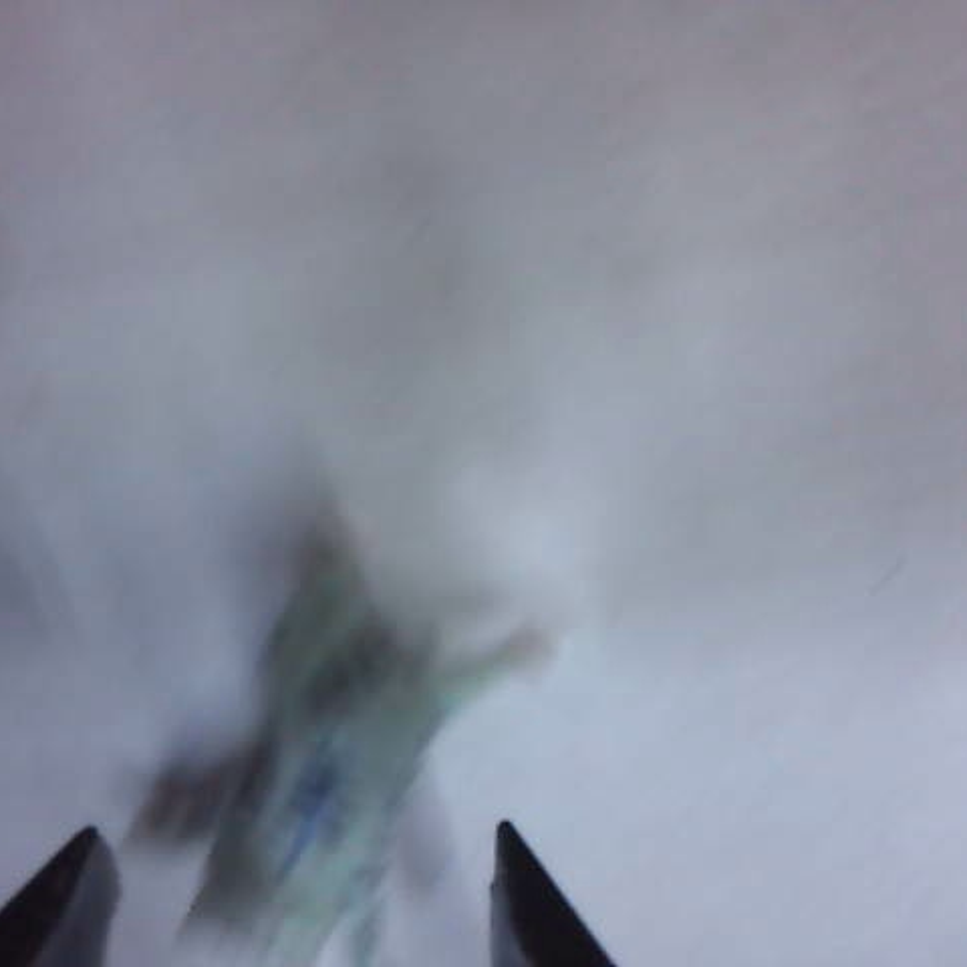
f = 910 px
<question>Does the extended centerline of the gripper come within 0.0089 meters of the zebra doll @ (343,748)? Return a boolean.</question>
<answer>false</answer>
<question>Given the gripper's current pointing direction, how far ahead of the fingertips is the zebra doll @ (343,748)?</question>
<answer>Looks like 29 millimeters.</answer>
